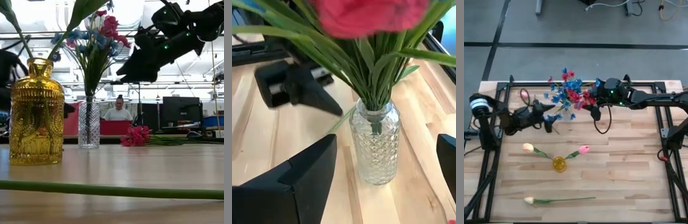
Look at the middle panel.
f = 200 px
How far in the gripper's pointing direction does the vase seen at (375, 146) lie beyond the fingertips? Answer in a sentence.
Projected onto the approach axis, the distance from the fingertips to the vase seen at (375, 146) comes to 3.6 inches.
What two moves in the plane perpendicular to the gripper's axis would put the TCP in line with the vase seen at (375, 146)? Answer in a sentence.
The horizontal and vertical correction to target the vase seen at (375, 146) is 0.3 inches left and 2.2 inches down.
